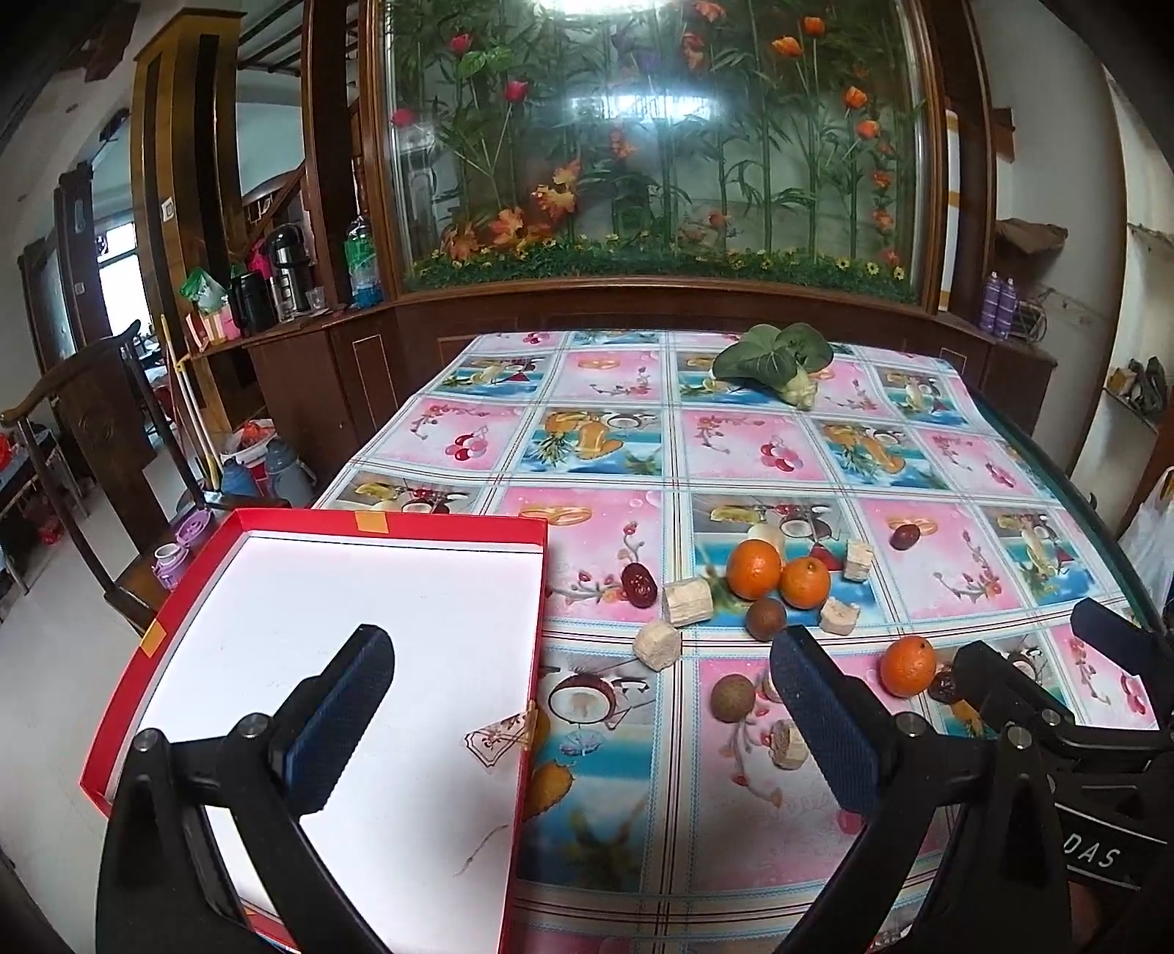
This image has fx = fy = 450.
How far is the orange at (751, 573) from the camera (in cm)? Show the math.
Real span ≈ 3.6 cm
Opposite edges: (746, 600), (759, 539)
Span in pixels = √((759 - 746)² + (600 - 539)²) = 62 px
Depth = focal length · real span / span in pixels = 450 · 3.6 / 62 = 26.1 cm
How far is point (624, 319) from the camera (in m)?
1.269
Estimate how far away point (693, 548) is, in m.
0.298
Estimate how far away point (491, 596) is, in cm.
26.3
